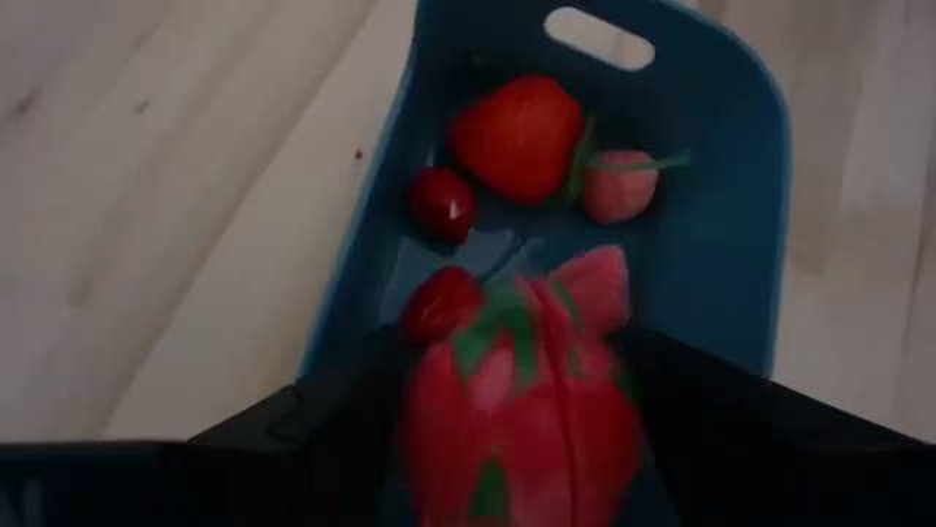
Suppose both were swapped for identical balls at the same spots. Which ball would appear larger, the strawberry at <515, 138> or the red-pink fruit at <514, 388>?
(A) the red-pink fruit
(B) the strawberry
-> A
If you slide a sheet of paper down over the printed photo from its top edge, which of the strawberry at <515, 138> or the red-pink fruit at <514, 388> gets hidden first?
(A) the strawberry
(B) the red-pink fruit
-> A
